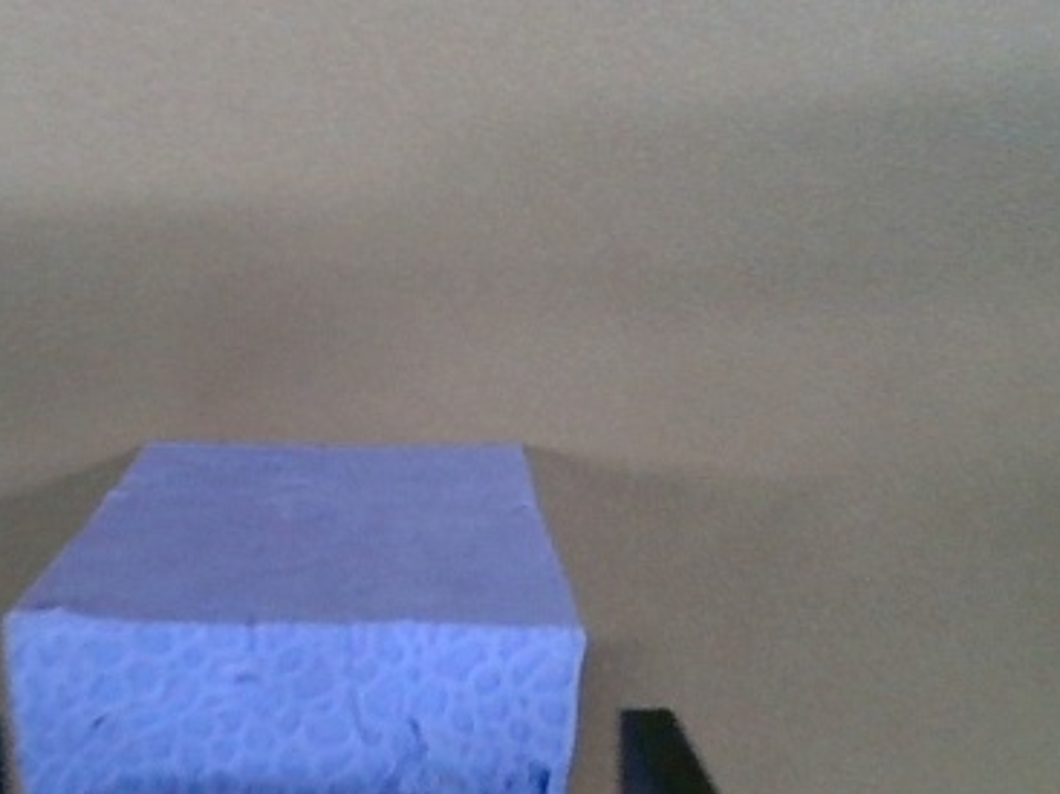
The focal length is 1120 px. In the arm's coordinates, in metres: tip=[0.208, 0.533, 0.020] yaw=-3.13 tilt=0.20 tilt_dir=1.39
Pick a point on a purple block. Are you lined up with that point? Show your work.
Purple block: at (296, 642)
Going straight down, the gripper lands at: (317, 734)
Error right in the picture ≈ 0.002 m
Error up in the picture ≈ 0.040 m
Picture right, in the arm's axes = (cos(yaw), sin(yaw)) = (cos(-3.13), sin(-3.13)) = (-1.000, -0.012)
Picture up, in the arm's axes = (-sin(yaw), cos(yaw)) = (0.012, -1.000)
Move = error right · picture right + error up · picture up = 0.002 · (-1.000, -0.012) + 0.040 · (0.012, -1.000) = (-0.002, -0.040) m
Target = tip + move = (0.208, 0.533) + (-0.002, -0.040) = (0.206, 0.493) m
Length of the move = √((-0.002)² + (-0.040)²) = 0.040 m
Lined up (within 0.02 m)? 0.040 ≥ 0.02, so no
